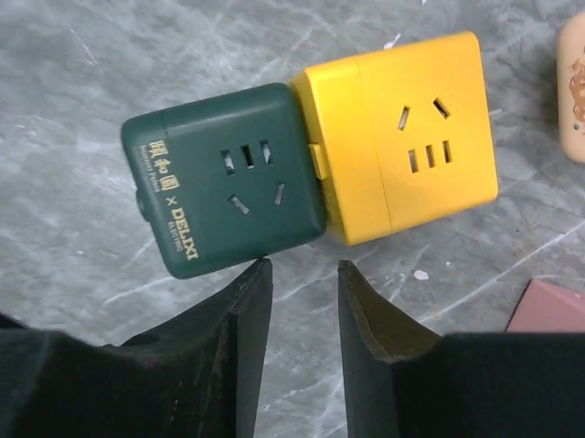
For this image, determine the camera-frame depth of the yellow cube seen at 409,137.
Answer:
Around 126 millimetres
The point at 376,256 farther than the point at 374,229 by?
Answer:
Around 70 millimetres
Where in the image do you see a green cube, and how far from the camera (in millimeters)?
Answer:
225,187, 132 millimetres
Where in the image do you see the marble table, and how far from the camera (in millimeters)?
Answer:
35,83, 177 millimetres
